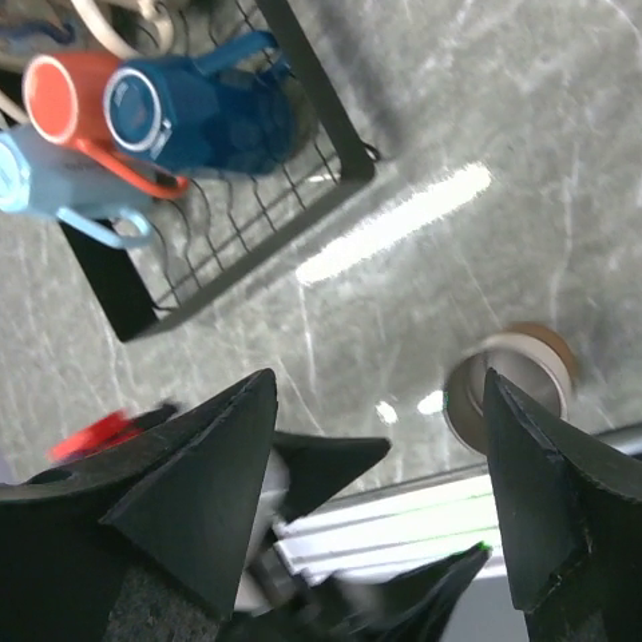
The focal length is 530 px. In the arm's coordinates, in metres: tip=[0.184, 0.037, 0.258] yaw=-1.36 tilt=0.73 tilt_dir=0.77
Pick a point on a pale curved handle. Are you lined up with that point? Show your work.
Pale curved handle: at (113, 43)
Going straight down, the gripper lands at: (548, 256)
Gap right in the image: about -0.285 m
Gap up in the image: about 0.146 m
Image right, in the arm's axes = (cos(yaw), sin(yaw)) = (cos(-1.36), sin(-1.36)) = (0.209, -0.978)
Image up, in the arm's axes = (-sin(yaw), cos(yaw)) = (0.978, 0.209)
Move = gap right * image right + gap up * image up = -0.285 * (0.209, -0.978) + 0.146 * (0.978, 0.209) = (0.083, 0.309) m
New position = tip + move = (0.184, 0.037) + (0.083, 0.309) = (0.267, 0.346) m
Distance to move = sqrt(0.083^2 + 0.309^2) = 0.320 m
Lined up (within 0.02 m)? 0.320 >= 0.02, so no
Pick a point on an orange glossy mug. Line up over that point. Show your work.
Orange glossy mug: at (62, 83)
Going straight down, the gripper lands at: (548, 256)
Gap right in the image: about -0.308 m
Gap up in the image: about 0.118 m
Image right, in the arm's axes = (cos(yaw), sin(yaw)) = (cos(-1.36), sin(-1.36)) = (0.209, -0.978)
Image up, in the arm's axes = (-sin(yaw), cos(yaw)) = (0.978, 0.209)
Move = gap right * image right + gap up * image up = -0.308 * (0.209, -0.978) + 0.118 * (0.978, 0.209) = (0.051, 0.326) m
New position = tip + move = (0.184, 0.037) + (0.051, 0.326) = (0.235, 0.363) m
Distance to move = sqrt(0.051^2 + 0.326^2) = 0.330 m
Lined up before the move (within 0.02 m)? 0.330 >= 0.02, so no
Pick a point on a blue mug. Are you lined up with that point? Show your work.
Blue mug: at (187, 117)
Going straight down, the gripper lands at: (548, 256)
Gap right in the image: about -0.199 m
Gap up in the image: about 0.092 m
Image right, in the arm's axes = (cos(yaw), sin(yaw)) = (cos(-1.36), sin(-1.36)) = (0.209, -0.978)
Image up, in the arm's axes = (-sin(yaw), cos(yaw)) = (0.978, 0.209)
Move = gap right * image right + gap up * image up = -0.199 * (0.209, -0.978) + 0.092 * (0.978, 0.209) = (0.048, 0.214) m
New position = tip + move = (0.184, 0.037) + (0.048, 0.214) = (0.232, 0.251) m
Distance to move = sqrt(0.048^2 + 0.214^2) = 0.219 m
Lined up (within 0.02 m)? 0.219 >= 0.02, so no
